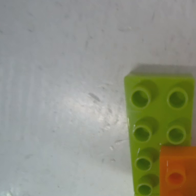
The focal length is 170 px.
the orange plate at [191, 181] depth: 70 mm
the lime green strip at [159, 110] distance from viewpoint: 74 mm
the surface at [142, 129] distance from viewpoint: 80 mm
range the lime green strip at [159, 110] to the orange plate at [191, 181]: 36 mm
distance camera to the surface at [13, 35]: 93 mm
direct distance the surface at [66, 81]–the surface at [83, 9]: 31 mm
